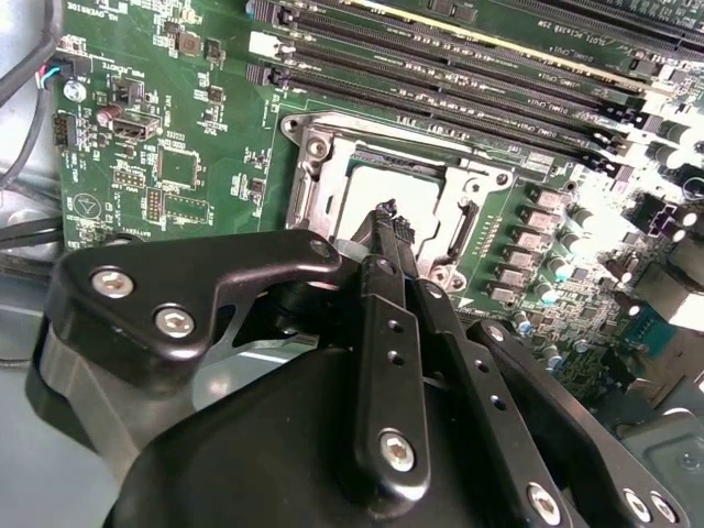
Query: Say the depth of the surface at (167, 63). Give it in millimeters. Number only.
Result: 169
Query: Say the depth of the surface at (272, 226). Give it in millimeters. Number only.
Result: 203
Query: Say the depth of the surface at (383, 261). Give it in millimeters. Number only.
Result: 125
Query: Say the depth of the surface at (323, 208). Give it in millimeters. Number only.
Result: 191
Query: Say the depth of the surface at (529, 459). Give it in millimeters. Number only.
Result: 72
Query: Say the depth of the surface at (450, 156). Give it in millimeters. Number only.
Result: 186
